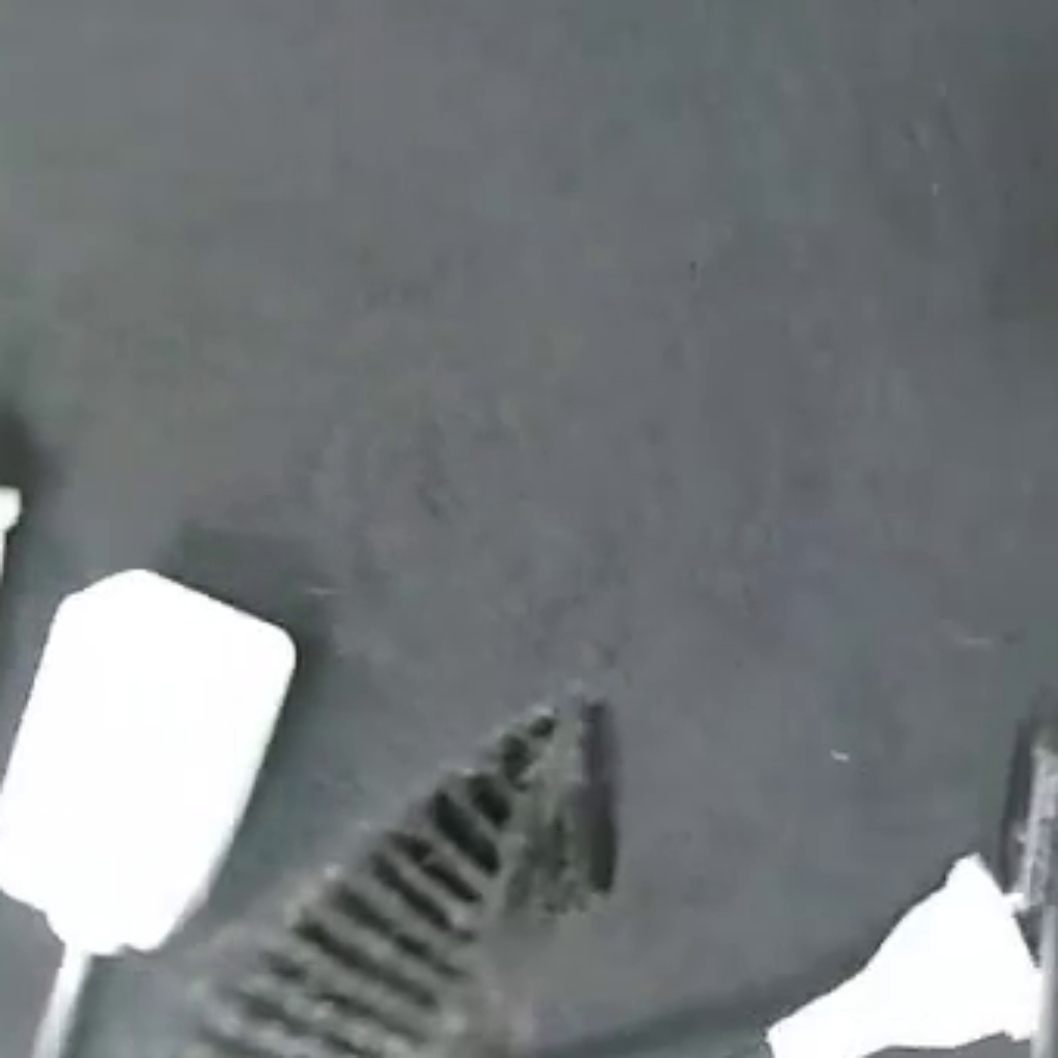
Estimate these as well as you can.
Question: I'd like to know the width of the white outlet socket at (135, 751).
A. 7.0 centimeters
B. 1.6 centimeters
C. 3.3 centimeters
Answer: C

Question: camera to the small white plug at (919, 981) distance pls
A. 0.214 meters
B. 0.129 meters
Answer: A

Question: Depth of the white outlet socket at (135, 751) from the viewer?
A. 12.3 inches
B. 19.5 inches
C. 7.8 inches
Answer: C

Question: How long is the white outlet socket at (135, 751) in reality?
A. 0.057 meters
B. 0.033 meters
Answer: A

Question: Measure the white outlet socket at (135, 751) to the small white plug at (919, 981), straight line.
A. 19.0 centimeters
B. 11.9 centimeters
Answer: B

